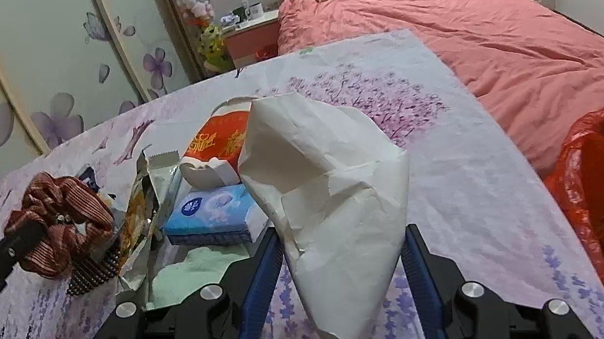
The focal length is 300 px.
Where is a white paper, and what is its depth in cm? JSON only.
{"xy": [329, 178], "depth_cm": 10.9}
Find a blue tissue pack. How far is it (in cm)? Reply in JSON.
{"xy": [226, 216], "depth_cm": 18.6}
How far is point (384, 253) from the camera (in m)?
0.101
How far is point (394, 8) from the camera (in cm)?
136.5
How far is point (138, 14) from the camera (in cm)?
138.4
